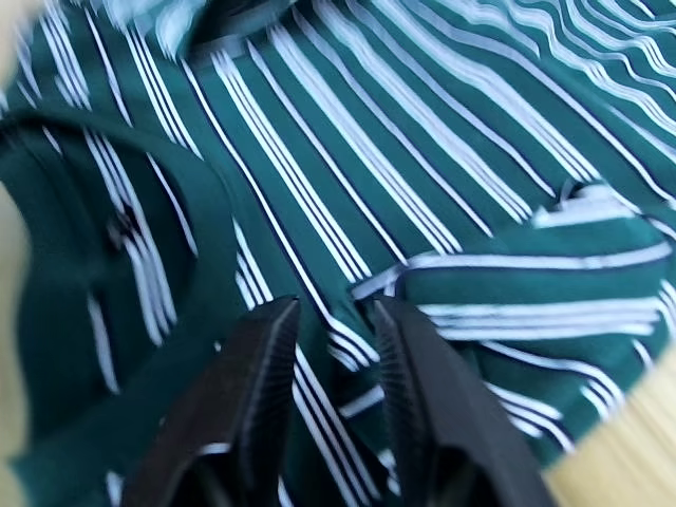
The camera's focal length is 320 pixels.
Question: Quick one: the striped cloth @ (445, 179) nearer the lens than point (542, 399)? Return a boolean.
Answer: False

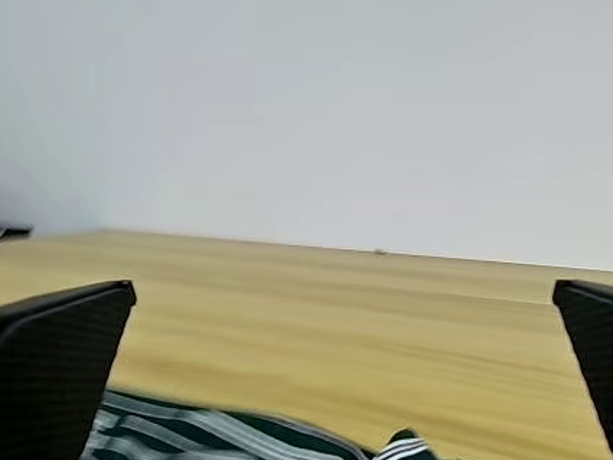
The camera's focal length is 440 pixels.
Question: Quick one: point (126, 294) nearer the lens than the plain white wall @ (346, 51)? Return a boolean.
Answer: True

